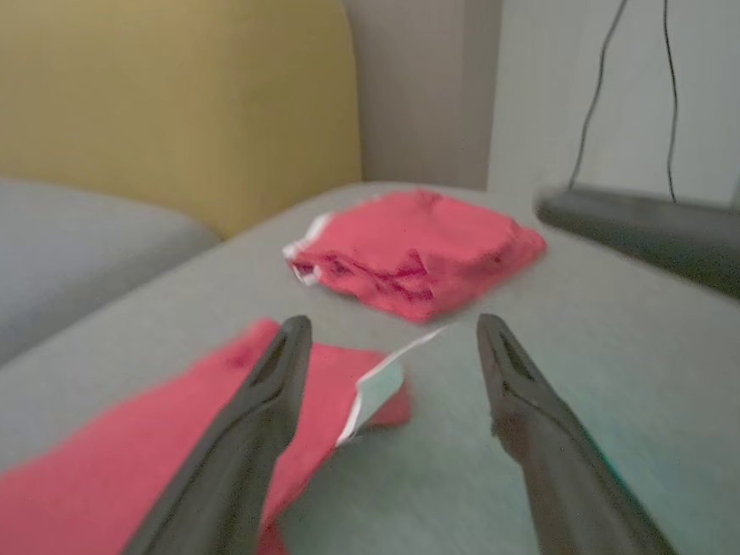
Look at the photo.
Q: Work out how far pixel column 649, row 281 is from the camera's viewpoint.
A: 58.2 cm B: 32.6 cm C: 103.9 cm
A: B
Q: Between pixel column 579, row 478 and pixel column 413, row 72, which is at greater depth?
A: pixel column 579, row 478 B: pixel column 413, row 72
A: B
Q: What is the true 3D distance from pixel column 579, row 478 to pixel column 337, row 73?
A: 72.4 cm B: 23.6 cm C: 34.3 cm D: 49.8 cm
A: A
Q: Need depth of pixel column 532, row 43 from the camera.
A: 75.4 cm B: 48.4 cm
A: A
